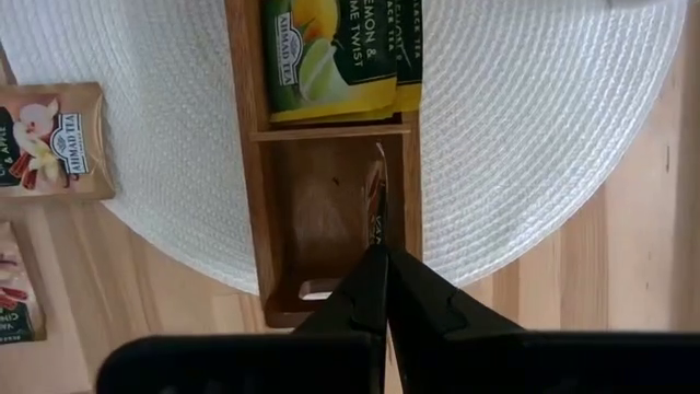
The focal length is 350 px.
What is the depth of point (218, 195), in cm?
20.4
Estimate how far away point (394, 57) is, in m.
0.137
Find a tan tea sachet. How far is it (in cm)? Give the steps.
Position in the image: (51, 149)
Edges: (56, 85), (57, 196)
Size in the image = √((57 - 56)² + (196 - 85)²) = 111 px
Real size ≈ 6.2 cm
Distance = focal length · real size / size in the image = 350 · 6.2 / 111 = 19.5 cm
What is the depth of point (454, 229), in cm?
21.1
